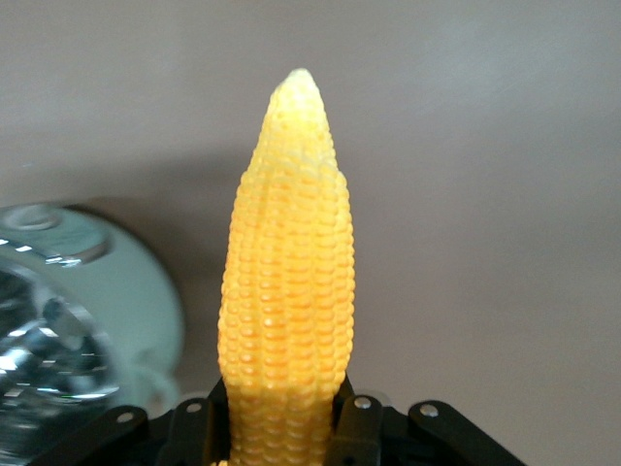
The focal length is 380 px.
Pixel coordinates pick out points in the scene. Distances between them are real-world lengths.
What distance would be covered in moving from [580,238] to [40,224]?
1.660 ft

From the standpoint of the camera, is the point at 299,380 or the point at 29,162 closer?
the point at 299,380

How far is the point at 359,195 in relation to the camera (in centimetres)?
37.8

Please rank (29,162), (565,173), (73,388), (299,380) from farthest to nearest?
1. (29,162)
2. (565,173)
3. (73,388)
4. (299,380)

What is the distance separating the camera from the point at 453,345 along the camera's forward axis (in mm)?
420

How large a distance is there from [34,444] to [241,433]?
0.33 m

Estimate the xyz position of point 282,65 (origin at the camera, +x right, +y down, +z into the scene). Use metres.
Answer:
(-0.028, -0.157, 0.346)

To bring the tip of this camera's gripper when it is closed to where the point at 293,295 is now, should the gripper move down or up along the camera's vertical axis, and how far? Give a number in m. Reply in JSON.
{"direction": "up", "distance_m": 0.041}

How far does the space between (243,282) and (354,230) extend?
10.88 inches

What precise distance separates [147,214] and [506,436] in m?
0.49

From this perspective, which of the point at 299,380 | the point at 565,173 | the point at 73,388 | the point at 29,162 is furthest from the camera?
the point at 29,162

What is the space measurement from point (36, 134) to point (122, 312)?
219 millimetres

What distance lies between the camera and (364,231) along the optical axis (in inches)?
15.30

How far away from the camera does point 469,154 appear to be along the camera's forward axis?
358 millimetres

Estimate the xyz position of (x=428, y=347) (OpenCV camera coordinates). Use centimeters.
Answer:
(13.1, 12.7, 42.3)

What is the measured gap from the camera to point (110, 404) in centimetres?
31.9

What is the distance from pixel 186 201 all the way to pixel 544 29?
1.210 feet

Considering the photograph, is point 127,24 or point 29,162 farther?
point 29,162

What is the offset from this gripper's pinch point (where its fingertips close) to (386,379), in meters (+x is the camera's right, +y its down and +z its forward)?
(0.098, 0.110, 0.276)

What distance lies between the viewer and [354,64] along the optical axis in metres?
0.34

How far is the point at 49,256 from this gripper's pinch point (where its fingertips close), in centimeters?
24.1

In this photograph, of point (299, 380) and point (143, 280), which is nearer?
point (299, 380)

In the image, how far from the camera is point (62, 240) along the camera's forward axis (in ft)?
1.04

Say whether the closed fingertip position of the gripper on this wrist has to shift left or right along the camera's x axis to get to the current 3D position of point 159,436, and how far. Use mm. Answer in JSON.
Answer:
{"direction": "left", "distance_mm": 34}

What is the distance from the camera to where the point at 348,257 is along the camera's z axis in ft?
0.42

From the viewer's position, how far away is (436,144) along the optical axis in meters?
0.36

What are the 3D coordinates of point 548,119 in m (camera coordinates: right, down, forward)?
(0.217, -0.106, 0.343)
